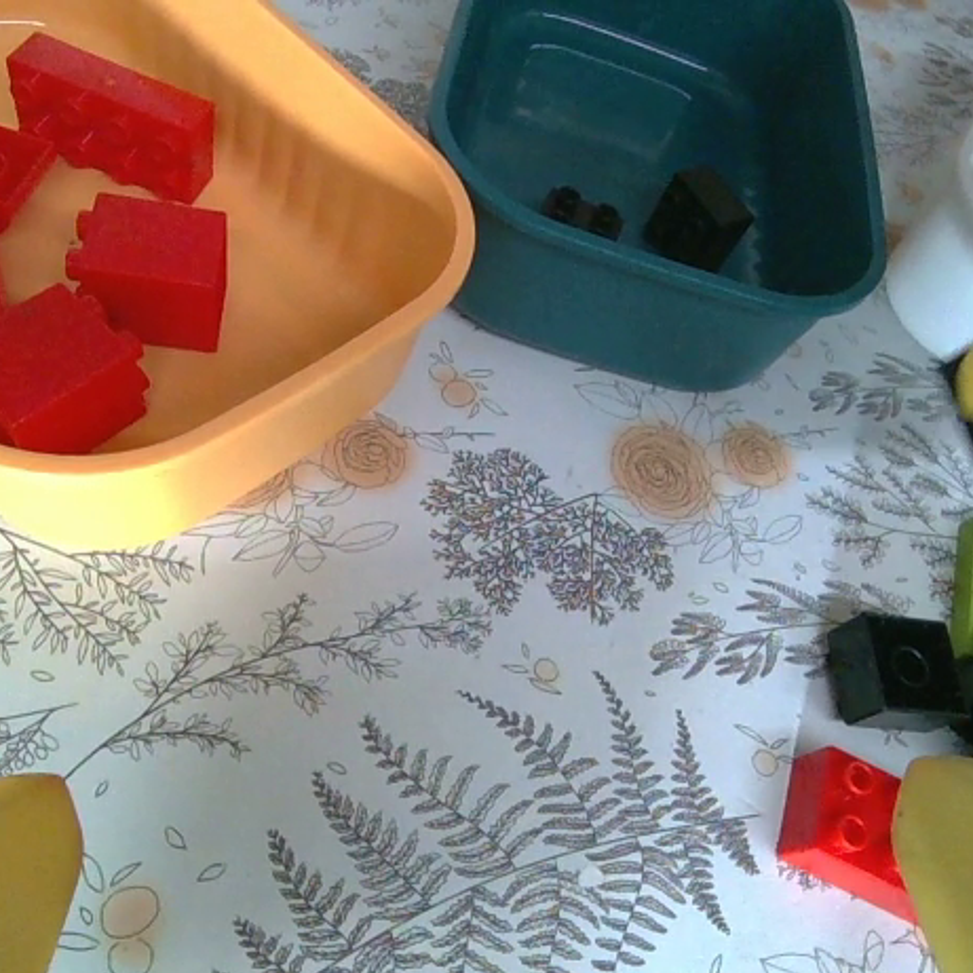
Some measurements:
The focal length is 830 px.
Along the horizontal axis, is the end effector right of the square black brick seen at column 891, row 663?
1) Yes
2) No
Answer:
2) No
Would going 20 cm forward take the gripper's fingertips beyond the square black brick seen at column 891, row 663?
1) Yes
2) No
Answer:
1) Yes
